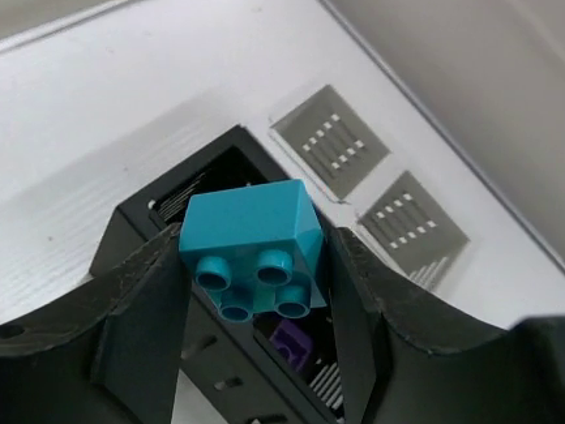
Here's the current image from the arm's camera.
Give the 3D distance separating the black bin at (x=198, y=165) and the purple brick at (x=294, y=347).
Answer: About 165 millimeters.
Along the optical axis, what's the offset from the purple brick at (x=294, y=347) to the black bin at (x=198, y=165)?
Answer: About -76 millimeters.
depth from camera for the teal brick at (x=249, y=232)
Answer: About 121 millimeters.
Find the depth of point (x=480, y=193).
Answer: About 631 millimeters.
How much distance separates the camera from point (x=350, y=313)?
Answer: About 107 millimeters.
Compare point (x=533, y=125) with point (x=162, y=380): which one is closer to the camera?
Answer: Point (x=162, y=380).
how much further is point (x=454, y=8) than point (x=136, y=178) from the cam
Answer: About 166 millimeters.
